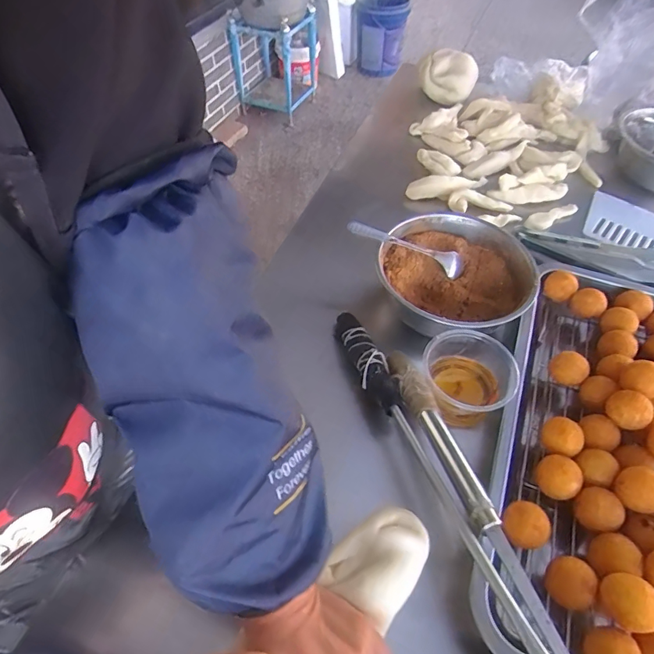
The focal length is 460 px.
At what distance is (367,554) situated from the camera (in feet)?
1.178

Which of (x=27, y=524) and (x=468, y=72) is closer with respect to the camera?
(x=27, y=524)

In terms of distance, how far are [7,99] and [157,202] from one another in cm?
5.8

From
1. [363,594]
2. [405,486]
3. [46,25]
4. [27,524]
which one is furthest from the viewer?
[405,486]

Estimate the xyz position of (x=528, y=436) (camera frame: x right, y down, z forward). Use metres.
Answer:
(0.211, 0.115, 0.479)

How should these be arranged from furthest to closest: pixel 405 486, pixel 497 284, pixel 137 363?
pixel 497 284
pixel 405 486
pixel 137 363

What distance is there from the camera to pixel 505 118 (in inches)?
32.20

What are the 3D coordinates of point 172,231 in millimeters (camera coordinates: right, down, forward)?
(-63, -39, 186)

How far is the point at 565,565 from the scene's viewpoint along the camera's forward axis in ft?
1.150

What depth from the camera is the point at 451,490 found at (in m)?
0.377

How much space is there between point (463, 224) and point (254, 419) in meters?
0.449

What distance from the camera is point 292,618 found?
0.313 meters

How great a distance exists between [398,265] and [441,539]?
307mm

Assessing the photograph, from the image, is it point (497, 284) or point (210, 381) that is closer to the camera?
point (210, 381)

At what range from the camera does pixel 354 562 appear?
0.359m

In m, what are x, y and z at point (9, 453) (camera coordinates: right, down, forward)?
(-0.142, 0.057, 0.204)

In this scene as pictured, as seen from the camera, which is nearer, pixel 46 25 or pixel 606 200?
pixel 46 25

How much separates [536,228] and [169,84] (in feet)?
2.058

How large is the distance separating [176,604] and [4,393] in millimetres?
424

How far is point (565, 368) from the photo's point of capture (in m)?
0.470

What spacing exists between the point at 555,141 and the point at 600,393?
568 mm

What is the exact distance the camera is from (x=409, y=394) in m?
0.456

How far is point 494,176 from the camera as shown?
0.740 meters
